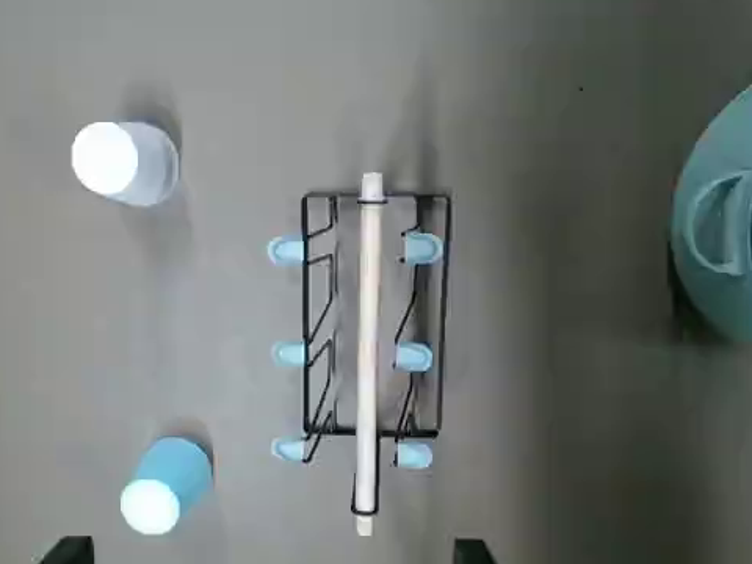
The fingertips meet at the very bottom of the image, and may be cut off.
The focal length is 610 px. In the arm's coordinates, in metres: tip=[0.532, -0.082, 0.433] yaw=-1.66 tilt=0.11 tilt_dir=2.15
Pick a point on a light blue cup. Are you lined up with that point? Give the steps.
Light blue cup: pixel (173, 475)
Spot straight below the gripper: (348, 315)
Offset right in the image ≈ -0.158 m
Offset up in the image ≈ -0.142 m
Image right, in the arm's axes = (cos(yaw), sin(yaw)) = (cos(-1.66), sin(-1.66)) = (-0.089, -0.996)
Image up, in the arm's axes = (-sin(yaw), cos(yaw)) = (0.996, -0.089)
Move = offset right · image right + offset up · image up = -0.158 · (-0.089, -0.996) + (-0.142) · (0.996, -0.089) = (-0.127, 0.170) m
Target = tip + move = (0.532, -0.082) + (-0.127, 0.170) = (0.405, 0.088) m
Length of the move = √((-0.127)² + 0.170²) = 0.212 m
Lined up (within 0.02 m)? 0.212 ≥ 0.02, so no
